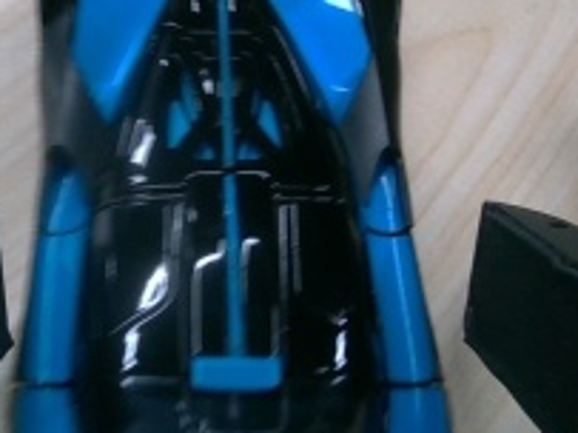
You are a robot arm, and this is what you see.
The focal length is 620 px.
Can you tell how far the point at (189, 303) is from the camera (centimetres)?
8.2cm.
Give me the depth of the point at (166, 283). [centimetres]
8.3cm.
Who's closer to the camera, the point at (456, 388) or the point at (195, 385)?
The point at (195, 385).
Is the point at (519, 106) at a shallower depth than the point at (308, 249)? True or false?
False.
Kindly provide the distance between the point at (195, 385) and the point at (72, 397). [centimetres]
1.6cm.
